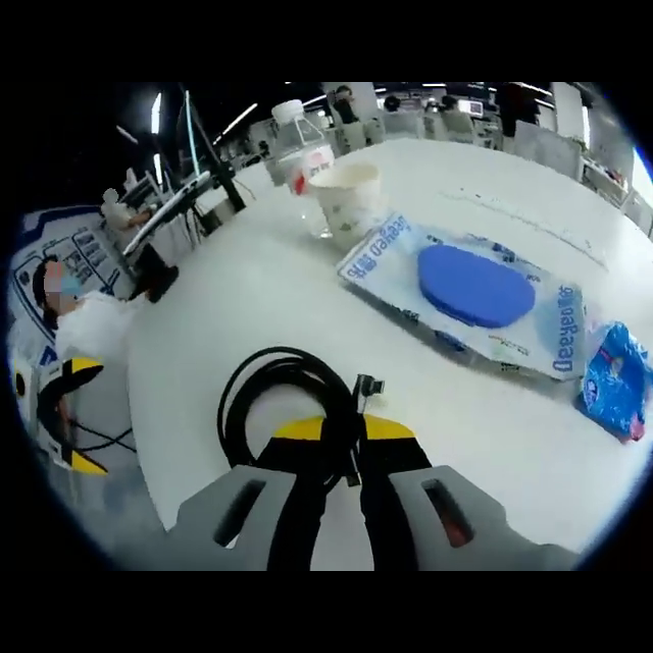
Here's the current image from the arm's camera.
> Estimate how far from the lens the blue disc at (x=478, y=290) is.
That's 13.7 centimeters.
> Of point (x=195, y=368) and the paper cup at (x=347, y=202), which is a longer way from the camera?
Point (x=195, y=368) sits farther back.
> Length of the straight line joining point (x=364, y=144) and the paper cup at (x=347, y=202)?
About 359.3 centimeters, straight-line.
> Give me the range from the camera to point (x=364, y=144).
Point (x=364, y=144) sits about 254.8 centimeters away.
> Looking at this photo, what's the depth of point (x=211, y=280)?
Around 29.2 centimeters.
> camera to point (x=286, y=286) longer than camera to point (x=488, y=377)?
Yes.
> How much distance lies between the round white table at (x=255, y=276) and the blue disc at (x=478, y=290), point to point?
I'd say 24.2 centimeters.
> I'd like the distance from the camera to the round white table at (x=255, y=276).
I'd say 25.3 centimeters.
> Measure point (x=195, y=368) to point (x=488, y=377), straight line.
Roughly 26.6 centimeters.
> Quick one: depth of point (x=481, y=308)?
Its depth is about 12.8 centimeters.
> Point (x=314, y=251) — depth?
Roughly 24.5 centimeters from the viewpoint.
